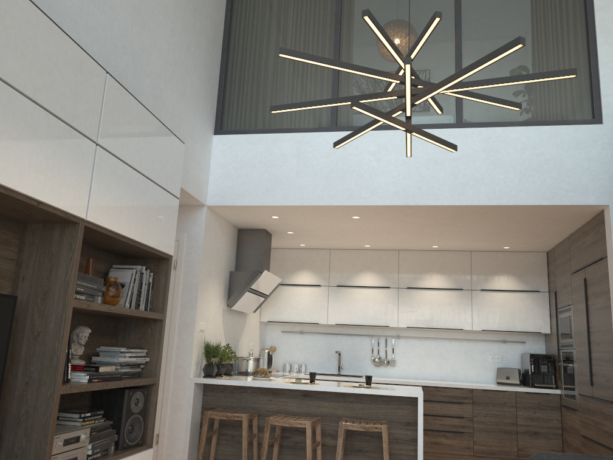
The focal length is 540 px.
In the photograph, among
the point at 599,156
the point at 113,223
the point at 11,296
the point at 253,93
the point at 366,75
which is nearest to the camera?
the point at 366,75

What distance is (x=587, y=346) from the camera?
190 inches

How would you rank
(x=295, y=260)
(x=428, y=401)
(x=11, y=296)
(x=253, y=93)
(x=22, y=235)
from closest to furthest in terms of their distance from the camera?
(x=11, y=296)
(x=22, y=235)
(x=253, y=93)
(x=428, y=401)
(x=295, y=260)

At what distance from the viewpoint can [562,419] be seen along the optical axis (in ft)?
18.6

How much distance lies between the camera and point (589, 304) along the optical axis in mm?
4829

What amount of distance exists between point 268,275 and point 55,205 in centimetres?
349

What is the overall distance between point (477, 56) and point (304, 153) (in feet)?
5.92

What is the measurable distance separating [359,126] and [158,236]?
2.36m

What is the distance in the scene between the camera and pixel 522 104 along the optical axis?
4.72m

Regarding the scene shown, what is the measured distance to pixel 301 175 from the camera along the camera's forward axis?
16.1 ft

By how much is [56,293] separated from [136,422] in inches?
43.3

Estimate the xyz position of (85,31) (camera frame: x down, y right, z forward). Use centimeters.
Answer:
(-116, -129, 315)

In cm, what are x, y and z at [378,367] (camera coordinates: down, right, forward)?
(172, 89, 672)

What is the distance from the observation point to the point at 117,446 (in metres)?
3.06

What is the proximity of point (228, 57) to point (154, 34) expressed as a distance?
1.46m

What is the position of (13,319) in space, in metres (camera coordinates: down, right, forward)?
(0.40, -1.30, 2.39)

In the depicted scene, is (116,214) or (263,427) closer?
(116,214)

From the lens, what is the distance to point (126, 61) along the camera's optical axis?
3600mm

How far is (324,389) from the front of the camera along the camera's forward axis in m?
4.45

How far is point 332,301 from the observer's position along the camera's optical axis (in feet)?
22.0

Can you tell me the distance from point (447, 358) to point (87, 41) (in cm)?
529

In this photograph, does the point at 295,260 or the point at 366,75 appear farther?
the point at 295,260

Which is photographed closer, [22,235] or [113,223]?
[22,235]
